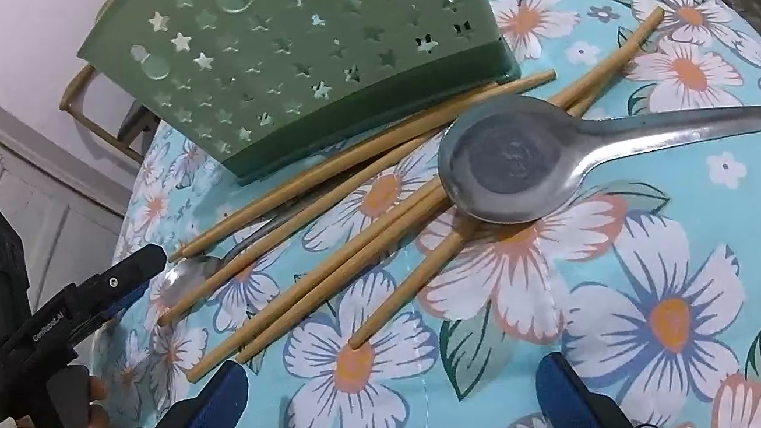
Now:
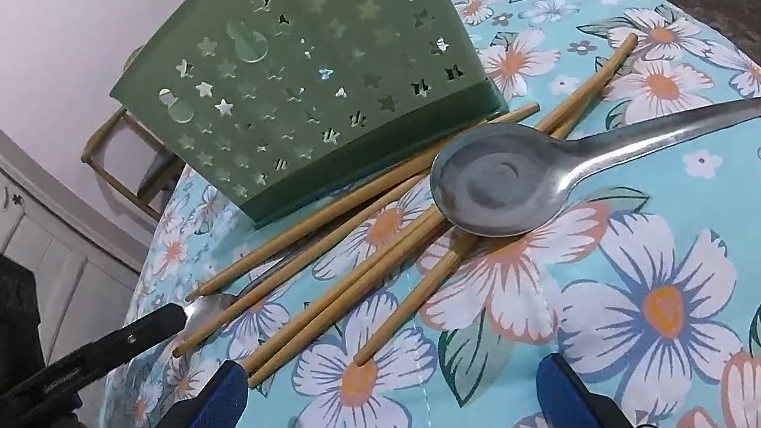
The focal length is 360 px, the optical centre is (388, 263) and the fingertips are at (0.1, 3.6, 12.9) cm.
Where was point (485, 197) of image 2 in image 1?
[495, 179]
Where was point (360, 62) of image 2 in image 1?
[359, 12]
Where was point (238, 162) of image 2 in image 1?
[220, 118]
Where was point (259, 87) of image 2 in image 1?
[242, 39]
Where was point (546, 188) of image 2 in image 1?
[560, 172]
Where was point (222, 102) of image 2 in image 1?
[201, 56]
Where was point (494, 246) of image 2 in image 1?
[502, 233]
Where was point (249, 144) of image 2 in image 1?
[231, 99]
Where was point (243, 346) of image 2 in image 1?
[231, 317]
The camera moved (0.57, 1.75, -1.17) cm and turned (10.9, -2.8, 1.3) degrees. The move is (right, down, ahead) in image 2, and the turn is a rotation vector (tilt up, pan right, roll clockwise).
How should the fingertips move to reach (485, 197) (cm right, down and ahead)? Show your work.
Same point in image 1: (495, 179)
Lens distortion: small
Corrected for the turn = (495, 179) rotated by (-10.9, 2.8, -1.3) degrees = (510, 246)
Disparity in y = 246 - 197 = 49 px
Pixels from centre = 246 - 263 = -17 px
Depth = (focal length * move down - pixels from centre * move ahead) / disparity = (360 * 1.75 - (-17) * (-1.17)) / 49 = (630 - 19.89) / 49 = 610.11 / 49 = 12.5 cm
Right of the camera ≈ 3.5 cm
Down from the camera ≈ -2.4 cm
Offset = (right, down, depth) - fingertips = (3.5, -2.4, 12.5) - (0.1, 3.6, 12.9) = (3.4, -6.0, -0.4) cm
Is that point where the fingertips would close? no
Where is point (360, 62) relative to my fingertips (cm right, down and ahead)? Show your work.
Same point in image 1: (359, 12)
Lens distortion: too large to triangulate
Estimated depth ≈ 15.3 cm
Right of the camera ≈ -1.4 cm
Down from the camera ≈ -9.7 cm
Offset = (right, down, depth) - fingertips = (-1.4, -9.7, 15.3) - (0.1, 3.6, 12.9) = (-1.5, -13.3, 2.4) cm
Is that point where the fingertips would close? no
